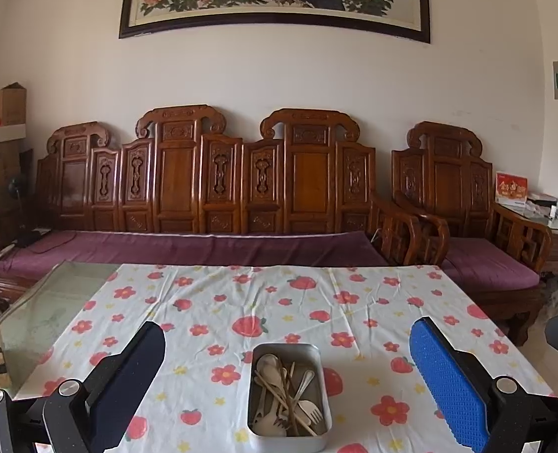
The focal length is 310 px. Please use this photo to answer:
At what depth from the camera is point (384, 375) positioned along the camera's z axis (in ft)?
1.670

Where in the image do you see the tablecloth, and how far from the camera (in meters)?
[338, 311], 0.722 meters

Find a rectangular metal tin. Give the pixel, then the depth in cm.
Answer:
[289,440], 33.9 cm

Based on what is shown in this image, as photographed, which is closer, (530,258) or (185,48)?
(530,258)

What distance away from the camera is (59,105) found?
148.0 centimetres

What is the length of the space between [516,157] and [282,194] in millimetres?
1587

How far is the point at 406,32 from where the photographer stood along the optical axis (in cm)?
136.3

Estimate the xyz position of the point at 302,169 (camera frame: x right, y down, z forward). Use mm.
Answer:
(117, -291, 1546)

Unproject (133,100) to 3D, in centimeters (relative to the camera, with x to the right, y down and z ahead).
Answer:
(-83.2, -72.3, 150.2)

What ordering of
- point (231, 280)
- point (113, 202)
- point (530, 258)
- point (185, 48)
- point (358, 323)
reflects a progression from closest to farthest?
point (358, 323), point (231, 280), point (530, 258), point (185, 48), point (113, 202)

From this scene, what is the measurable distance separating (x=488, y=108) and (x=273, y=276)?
1694 millimetres

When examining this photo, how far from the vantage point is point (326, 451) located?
35.8cm

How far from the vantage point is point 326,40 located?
1.414m

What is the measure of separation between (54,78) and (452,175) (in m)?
2.556

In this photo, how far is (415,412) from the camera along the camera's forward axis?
0.415m

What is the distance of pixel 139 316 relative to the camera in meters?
0.671

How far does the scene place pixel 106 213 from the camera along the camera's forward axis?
5.096 feet

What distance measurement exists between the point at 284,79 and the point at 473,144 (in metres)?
1.163

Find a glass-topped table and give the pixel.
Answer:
(40, 321)

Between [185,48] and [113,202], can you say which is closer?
[185,48]
